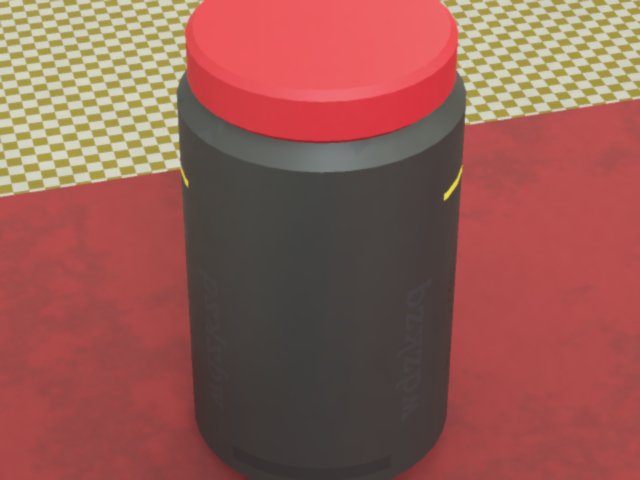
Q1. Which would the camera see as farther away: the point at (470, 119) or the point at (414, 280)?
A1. point at (470, 119)

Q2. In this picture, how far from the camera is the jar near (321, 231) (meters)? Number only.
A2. 0.411

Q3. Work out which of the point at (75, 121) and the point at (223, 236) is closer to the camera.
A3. point at (223, 236)

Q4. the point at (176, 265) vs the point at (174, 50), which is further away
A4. point at (174, 50)

